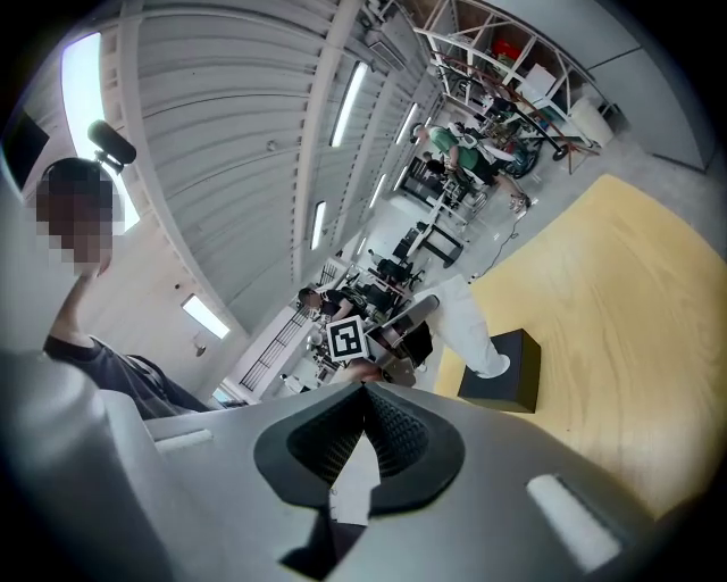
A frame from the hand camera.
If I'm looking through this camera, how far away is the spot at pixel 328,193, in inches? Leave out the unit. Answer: 133.4
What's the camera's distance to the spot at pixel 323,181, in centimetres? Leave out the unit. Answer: 291.9
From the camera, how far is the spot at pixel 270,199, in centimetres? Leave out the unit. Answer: 209.5
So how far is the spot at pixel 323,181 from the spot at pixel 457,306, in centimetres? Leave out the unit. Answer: 355.9
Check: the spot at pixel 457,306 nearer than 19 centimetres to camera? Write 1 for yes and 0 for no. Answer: 0
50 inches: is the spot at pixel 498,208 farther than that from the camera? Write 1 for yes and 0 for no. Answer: 1
